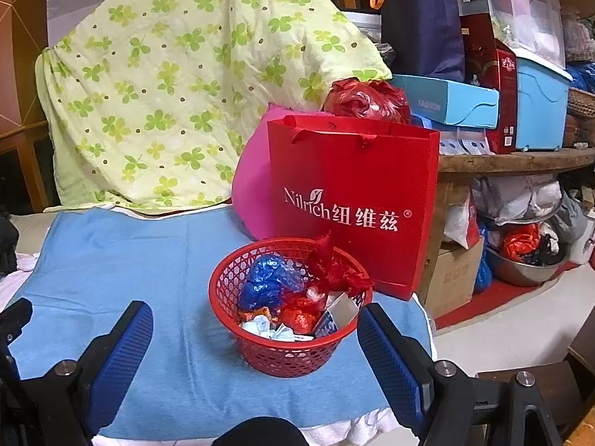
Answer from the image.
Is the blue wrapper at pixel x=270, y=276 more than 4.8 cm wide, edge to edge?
yes
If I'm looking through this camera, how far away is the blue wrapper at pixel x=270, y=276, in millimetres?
500 mm
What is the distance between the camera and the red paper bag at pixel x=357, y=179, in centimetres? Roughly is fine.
50 cm
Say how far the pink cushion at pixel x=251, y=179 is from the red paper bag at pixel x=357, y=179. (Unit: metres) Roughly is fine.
0.37 m
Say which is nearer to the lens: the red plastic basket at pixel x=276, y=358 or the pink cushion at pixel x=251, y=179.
the red plastic basket
